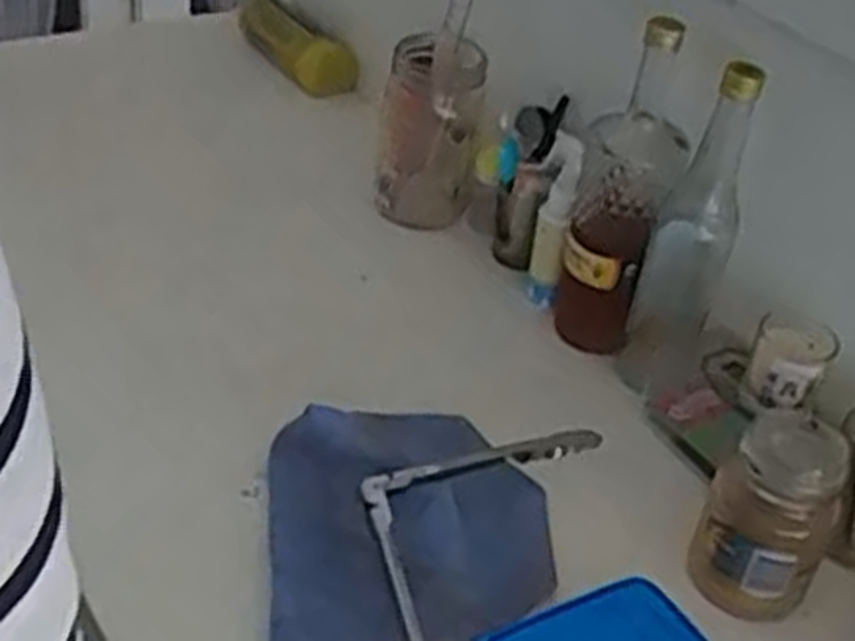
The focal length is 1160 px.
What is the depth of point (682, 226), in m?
0.824
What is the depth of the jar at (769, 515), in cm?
74.9
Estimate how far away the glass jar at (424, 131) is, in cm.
107.6
